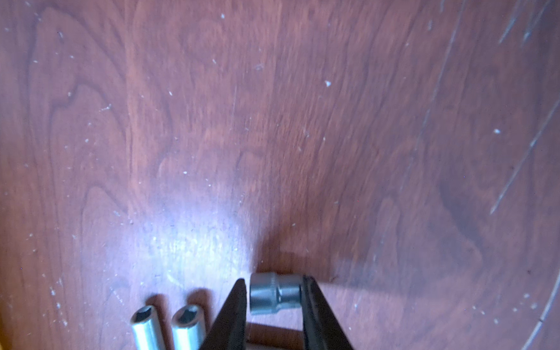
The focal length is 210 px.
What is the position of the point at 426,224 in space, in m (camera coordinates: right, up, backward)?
(0.063, -0.020, -0.092)

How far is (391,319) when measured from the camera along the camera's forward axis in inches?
4.06

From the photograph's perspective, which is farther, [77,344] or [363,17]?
[77,344]

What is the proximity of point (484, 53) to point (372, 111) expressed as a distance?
0.043 m

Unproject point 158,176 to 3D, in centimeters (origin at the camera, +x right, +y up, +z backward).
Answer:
(-5.7, -0.1, -10.0)

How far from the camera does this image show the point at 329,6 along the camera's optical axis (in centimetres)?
7.9

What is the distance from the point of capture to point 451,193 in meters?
0.089

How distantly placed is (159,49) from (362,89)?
0.277 ft

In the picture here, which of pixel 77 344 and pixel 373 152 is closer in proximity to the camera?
pixel 373 152

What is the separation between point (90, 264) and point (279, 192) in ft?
0.356

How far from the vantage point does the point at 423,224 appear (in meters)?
0.092

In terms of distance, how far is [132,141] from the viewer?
9.8cm

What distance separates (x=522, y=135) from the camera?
0.082 m

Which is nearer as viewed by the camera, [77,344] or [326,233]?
[326,233]

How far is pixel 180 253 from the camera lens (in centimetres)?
10.7

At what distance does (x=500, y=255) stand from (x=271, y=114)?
112 millimetres

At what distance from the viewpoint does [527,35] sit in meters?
0.075
